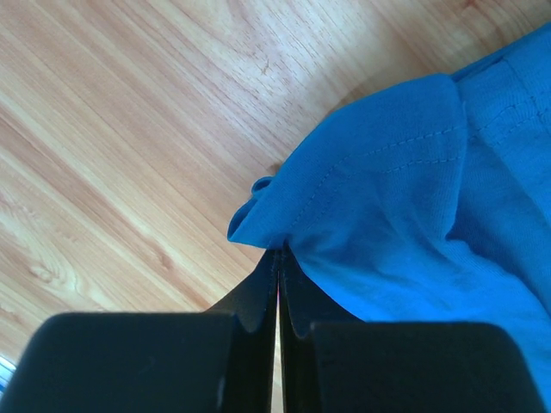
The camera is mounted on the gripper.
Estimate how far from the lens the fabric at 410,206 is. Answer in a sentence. The fabric at 410,206 sits 123 mm from the camera.
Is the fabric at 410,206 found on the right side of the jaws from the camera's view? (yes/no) Yes
